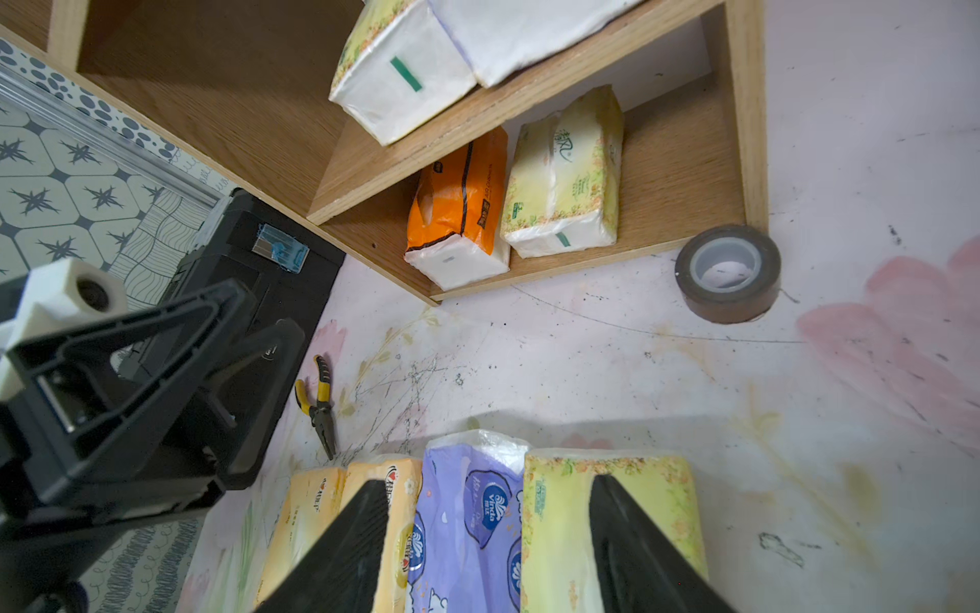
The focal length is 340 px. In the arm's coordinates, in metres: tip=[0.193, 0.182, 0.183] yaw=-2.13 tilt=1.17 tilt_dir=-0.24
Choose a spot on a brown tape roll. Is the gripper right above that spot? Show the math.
Brown tape roll: pixel (730, 301)
Spot straight below the gripper: (656, 526)
Offset right in the picture ≈ 0.079 m
Offset up in the picture ≈ 0.107 m
Picture right, in the arm's axes = (cos(yaw), sin(yaw)) = (cos(-2.13), sin(-2.13)) = (-0.531, -0.848)
Picture up, in the arm's axes = (-sin(yaw), cos(yaw)) = (0.848, -0.531)
Move = offset right * picture right + offset up * picture up = 0.079 * (-0.531, -0.848) + 0.107 * (0.848, -0.531) = (0.049, -0.124) m
Goal = tip + move = (0.193, 0.182) + (0.049, -0.124) = (0.242, 0.058) m
Length of the move = sqrt(0.049^2 + (-0.124)^2) = 0.133 m
Lined up (within 0.02 m)? 0.133 >= 0.02, so no
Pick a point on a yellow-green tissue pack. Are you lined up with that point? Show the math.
Yellow-green tissue pack: pixel (563, 186)
Spot straight below the gripper: (656, 526)
Offset right in the picture ≈ 0.004 m
Offset up in the picture ≈ 0.216 m
Picture right, in the arm's axes = (cos(yaw), sin(yaw)) = (cos(-2.13), sin(-2.13)) = (-0.531, -0.848)
Picture up, in the arm's axes = (-sin(yaw), cos(yaw)) = (0.848, -0.531)
Move = offset right * picture right + offset up * picture up = 0.004 * (-0.531, -0.848) + 0.216 * (0.848, -0.531) = (0.181, -0.118) m
Goal = tip + move = (0.193, 0.182) + (0.181, -0.118) = (0.374, 0.064) m
Length of the move = sqrt(0.181^2 + (-0.118)^2) = 0.216 m
Lined up (within 0.02 m)? 0.216 >= 0.02, so no
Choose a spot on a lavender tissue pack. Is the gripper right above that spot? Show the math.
Lavender tissue pack: pixel (464, 543)
Spot straight below the gripper: (656, 526)
Offset right in the picture ≈ -0.109 m
Offset up in the picture ≈ -0.008 m
Picture right, in the arm's axes = (cos(yaw), sin(yaw)) = (cos(-2.13), sin(-2.13)) = (-0.531, -0.848)
Picture up, in the arm's axes = (-sin(yaw), cos(yaw)) = (0.848, -0.531)
Move = offset right * picture right + offset up * picture up = -0.109 * (-0.531, -0.848) + (-0.008) * (0.848, -0.531) = (0.051, 0.097) m
Goal = tip + move = (0.193, 0.182) + (0.051, 0.097) = (0.244, 0.279) m
Length of the move = sqrt(0.051^2 + 0.097^2) = 0.110 m
Lined up (within 0.02 m)? 0.110 >= 0.02, so no
